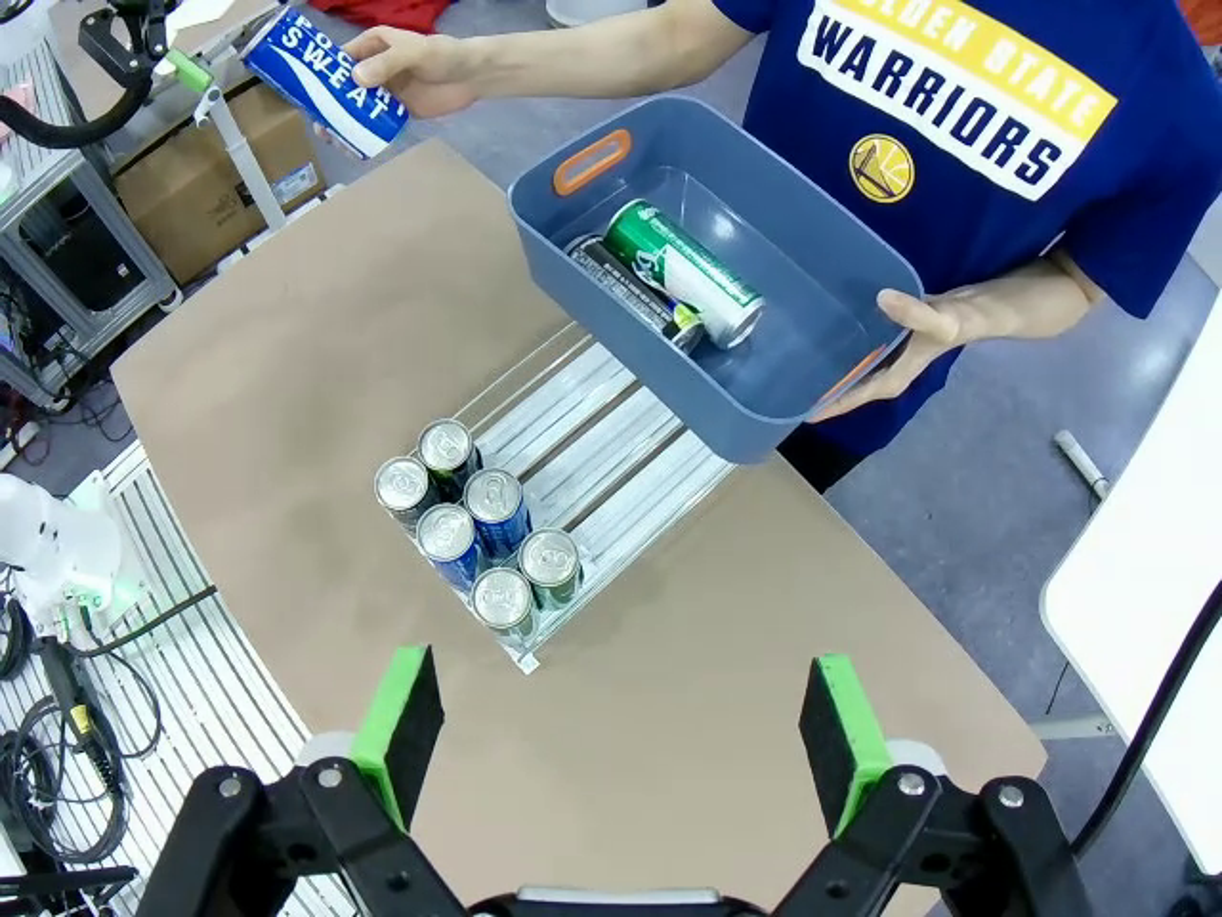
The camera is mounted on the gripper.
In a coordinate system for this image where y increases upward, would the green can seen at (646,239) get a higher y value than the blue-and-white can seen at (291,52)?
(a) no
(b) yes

a

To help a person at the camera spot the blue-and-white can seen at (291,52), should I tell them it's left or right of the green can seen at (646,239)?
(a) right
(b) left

b

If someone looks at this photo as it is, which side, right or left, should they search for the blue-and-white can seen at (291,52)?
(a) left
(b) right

a

